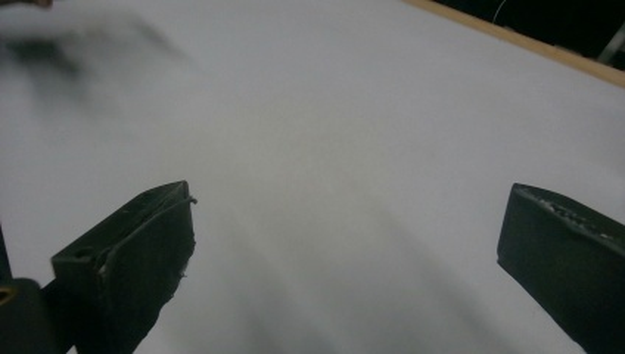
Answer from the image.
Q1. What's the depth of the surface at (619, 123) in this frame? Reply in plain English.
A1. From the lens, the surface at (619, 123) is about 0.288 metres away.

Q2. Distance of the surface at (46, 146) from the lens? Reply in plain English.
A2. The distance between the lens and the surface at (46, 146) is 0.232 metres.

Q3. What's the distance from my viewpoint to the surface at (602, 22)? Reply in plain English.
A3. The surface at (602, 22) sits 1.356 metres from the camera.

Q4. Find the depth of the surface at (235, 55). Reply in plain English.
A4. The distance between the lens and the surface at (235, 55) is 0.335 metres.

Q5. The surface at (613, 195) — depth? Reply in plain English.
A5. The distance between the lens and the surface at (613, 195) is 0.228 metres.

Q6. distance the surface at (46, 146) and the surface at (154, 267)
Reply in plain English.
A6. Straight-line distance, the surface at (46, 146) to the surface at (154, 267): 0.231 metres.

